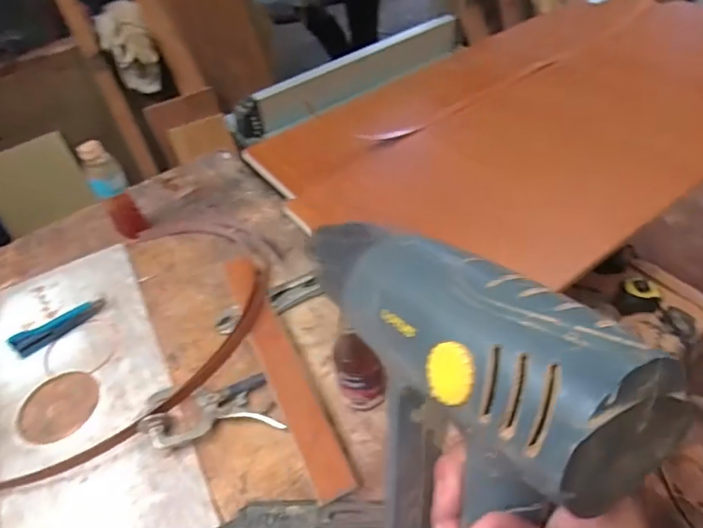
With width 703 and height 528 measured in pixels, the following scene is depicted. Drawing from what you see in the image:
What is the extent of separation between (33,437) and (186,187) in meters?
0.538

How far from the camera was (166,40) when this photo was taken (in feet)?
5.884

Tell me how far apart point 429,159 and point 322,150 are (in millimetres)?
208

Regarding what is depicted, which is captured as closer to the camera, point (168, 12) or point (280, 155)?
point (280, 155)

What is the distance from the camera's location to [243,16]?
5.999 feet

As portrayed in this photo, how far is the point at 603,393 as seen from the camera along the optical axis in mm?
170

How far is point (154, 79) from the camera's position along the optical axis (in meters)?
1.839

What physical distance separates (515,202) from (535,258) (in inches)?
4.32

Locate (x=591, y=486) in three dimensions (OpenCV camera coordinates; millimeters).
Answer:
(87, 81, 181)

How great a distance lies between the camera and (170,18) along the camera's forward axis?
176.7cm

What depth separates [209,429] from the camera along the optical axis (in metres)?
0.669

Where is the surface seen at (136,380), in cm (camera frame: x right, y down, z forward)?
(-31.1, 16.9, 74.4)

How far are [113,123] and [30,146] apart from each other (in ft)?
0.880

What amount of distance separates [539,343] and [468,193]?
2.286 ft

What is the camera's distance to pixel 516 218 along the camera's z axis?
2.725 feet

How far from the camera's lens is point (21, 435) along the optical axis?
0.695 metres

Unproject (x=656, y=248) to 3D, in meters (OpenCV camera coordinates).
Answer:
(1.215, -0.061, 2.006)

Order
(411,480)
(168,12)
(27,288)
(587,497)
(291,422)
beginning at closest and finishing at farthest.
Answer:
(587,497)
(411,480)
(291,422)
(27,288)
(168,12)

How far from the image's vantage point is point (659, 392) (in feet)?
0.592

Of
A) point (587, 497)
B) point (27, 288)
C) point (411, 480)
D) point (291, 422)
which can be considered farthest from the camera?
point (27, 288)

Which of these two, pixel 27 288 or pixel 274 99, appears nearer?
pixel 27 288

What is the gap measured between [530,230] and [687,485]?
1085 mm

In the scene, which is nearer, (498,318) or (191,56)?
(498,318)
